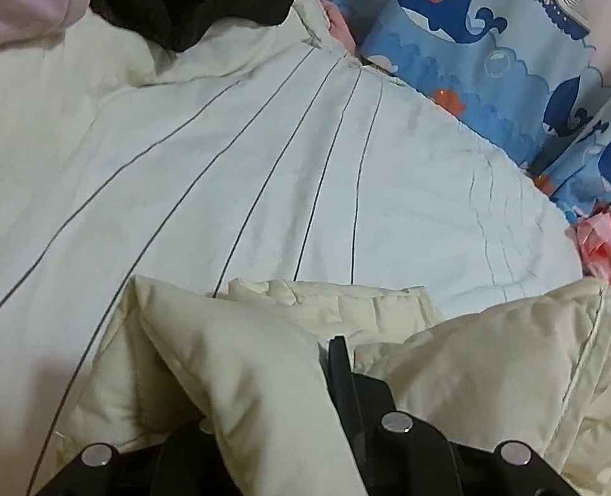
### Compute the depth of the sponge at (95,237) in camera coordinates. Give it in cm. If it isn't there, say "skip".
skip

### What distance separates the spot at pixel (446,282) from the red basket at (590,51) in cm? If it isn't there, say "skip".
skip

### Where along the depth axis is the whale-print curtain at (467,20), counting from the camera in cm? If it isn't there, say "skip".
The image puts the whale-print curtain at (467,20) at a depth of 75.3 centimeters.

### Point to a white striped bed cover, then give the depth in cm. If it isn't there, say "skip".
(192,189), 29.0 centimeters

